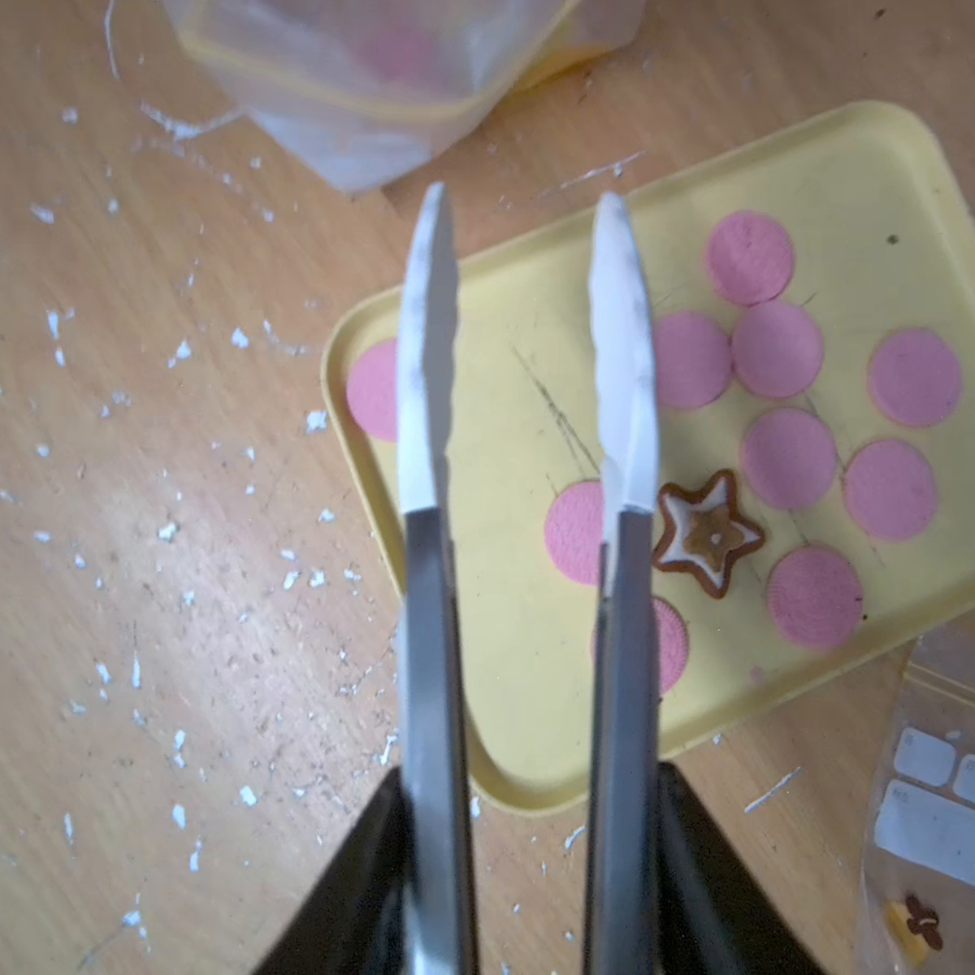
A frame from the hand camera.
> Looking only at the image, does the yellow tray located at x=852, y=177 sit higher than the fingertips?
yes
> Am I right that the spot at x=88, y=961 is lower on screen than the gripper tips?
yes
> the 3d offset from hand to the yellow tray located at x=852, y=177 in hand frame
right: 16.1 centimeters / up: 9.3 centimeters / forward: 24.0 centimeters
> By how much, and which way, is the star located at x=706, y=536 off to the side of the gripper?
right: 7.8 centimeters
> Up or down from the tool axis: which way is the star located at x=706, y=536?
down
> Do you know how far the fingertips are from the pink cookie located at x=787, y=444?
21.0 centimeters
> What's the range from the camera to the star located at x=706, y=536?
23.0 centimeters
